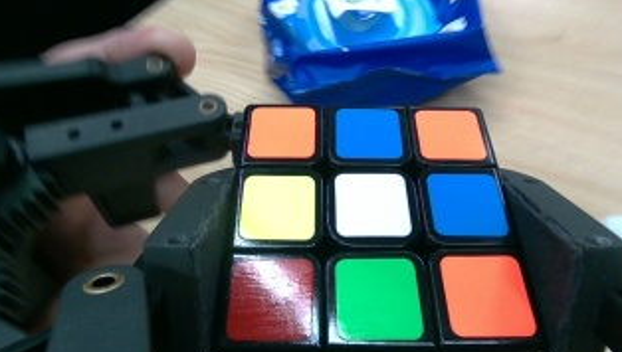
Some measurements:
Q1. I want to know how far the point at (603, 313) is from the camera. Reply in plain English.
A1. The z-distance from the camera to the point at (603, 313) is 0.065m.

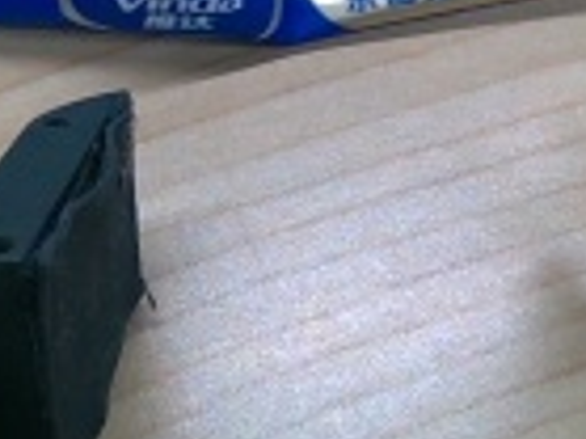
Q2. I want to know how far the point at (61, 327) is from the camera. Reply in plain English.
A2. The z-distance from the camera to the point at (61, 327) is 0.067m.

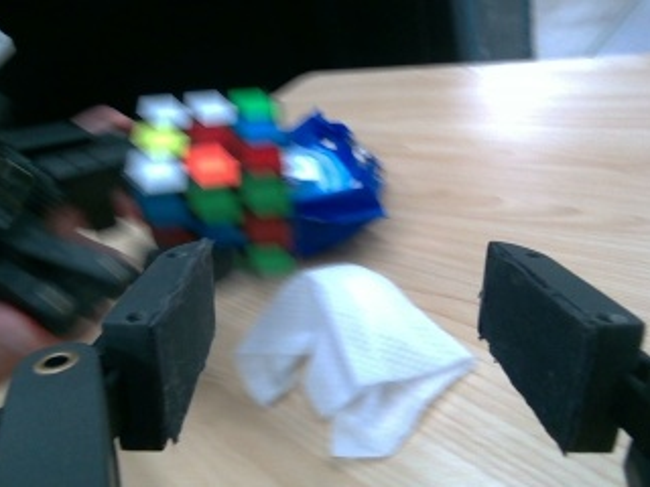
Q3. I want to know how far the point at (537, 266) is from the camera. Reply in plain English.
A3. The z-distance from the camera to the point at (537, 266) is 0.084m.

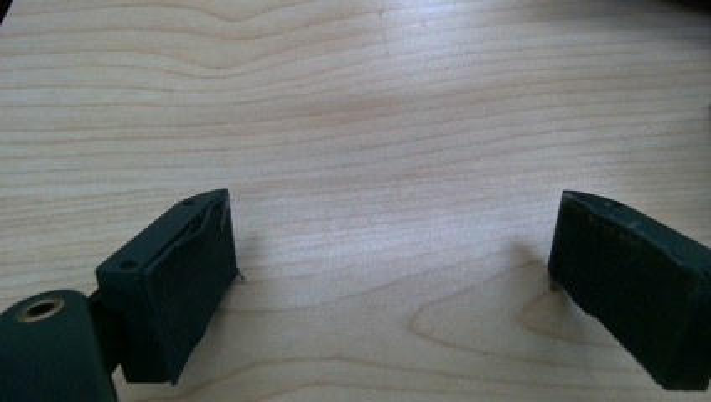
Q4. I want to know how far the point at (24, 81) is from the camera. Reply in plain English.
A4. The z-distance from the camera to the point at (24, 81) is 0.131m.

